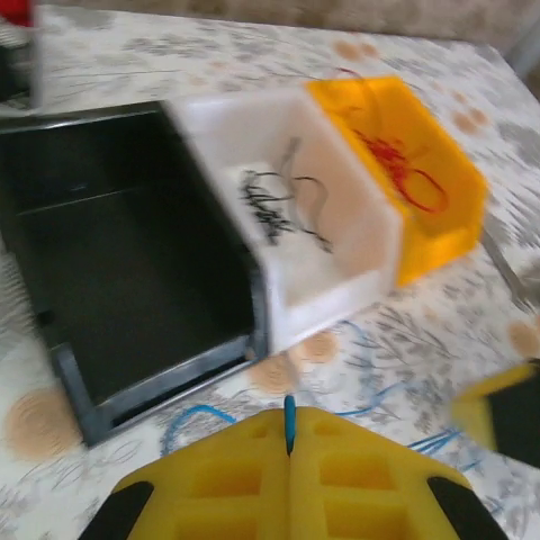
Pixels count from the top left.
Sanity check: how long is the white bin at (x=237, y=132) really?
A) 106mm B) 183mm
B) 183mm
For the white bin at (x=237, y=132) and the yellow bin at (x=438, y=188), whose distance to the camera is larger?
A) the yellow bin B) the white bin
A) the yellow bin
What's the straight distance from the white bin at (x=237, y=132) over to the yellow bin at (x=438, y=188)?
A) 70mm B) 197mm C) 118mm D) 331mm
B) 197mm
